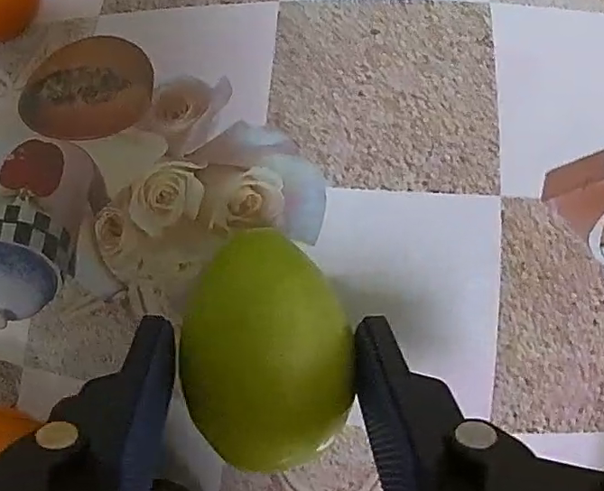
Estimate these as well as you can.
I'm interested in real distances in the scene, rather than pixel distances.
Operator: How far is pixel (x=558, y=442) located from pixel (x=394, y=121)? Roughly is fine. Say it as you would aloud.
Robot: ninety-seven millimetres
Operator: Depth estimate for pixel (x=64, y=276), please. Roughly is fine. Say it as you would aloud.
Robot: one hundred fifty-five millimetres
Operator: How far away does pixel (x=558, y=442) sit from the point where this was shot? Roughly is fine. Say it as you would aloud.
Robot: one hundred twenty-five millimetres
